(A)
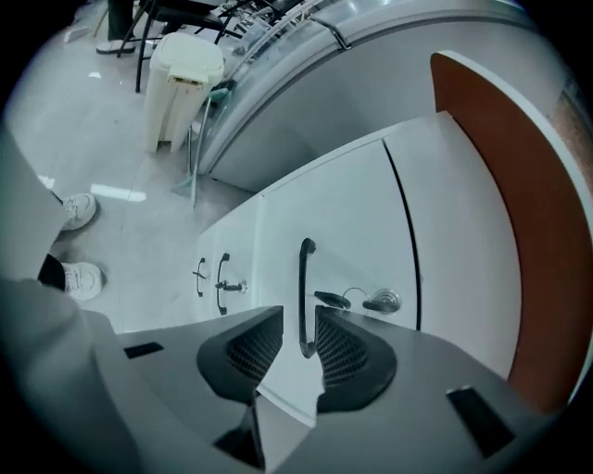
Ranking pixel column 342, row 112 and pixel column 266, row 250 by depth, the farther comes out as pixel column 342, row 112.
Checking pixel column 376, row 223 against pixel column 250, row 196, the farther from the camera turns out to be pixel column 250, row 196.
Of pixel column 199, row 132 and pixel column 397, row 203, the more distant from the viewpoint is pixel column 199, row 132.
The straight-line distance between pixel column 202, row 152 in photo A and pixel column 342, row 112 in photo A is 53.3 cm.
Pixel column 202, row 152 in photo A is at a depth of 45.6 cm.
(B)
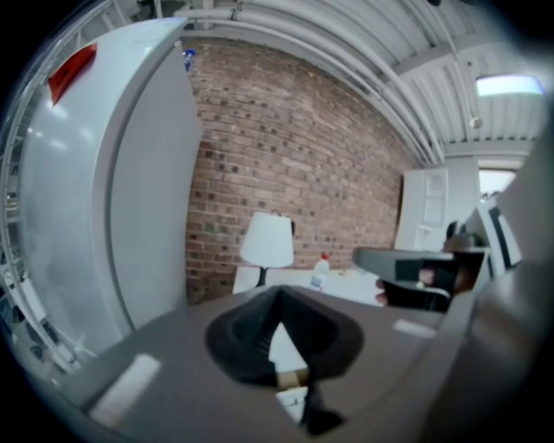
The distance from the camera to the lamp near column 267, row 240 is 43.1 cm.
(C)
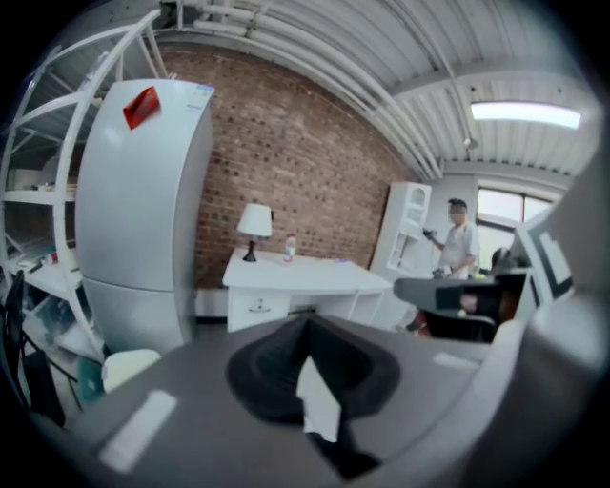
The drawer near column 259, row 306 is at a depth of 70.2 cm.
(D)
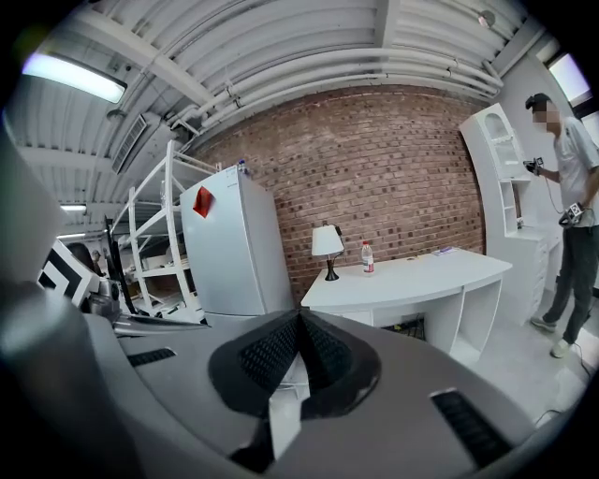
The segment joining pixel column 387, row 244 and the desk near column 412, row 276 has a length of 45.9 cm.
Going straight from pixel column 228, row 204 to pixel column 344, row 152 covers 104.6 cm.
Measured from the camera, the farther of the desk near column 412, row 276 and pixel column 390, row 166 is pixel column 390, row 166.
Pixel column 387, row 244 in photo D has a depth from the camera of 108.7 cm.
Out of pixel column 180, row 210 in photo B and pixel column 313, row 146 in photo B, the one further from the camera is pixel column 313, row 146 in photo B.
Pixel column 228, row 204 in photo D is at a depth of 69.5 cm.
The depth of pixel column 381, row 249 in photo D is 110.3 cm.
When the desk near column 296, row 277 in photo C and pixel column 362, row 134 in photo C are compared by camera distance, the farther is pixel column 362, row 134 in photo C.
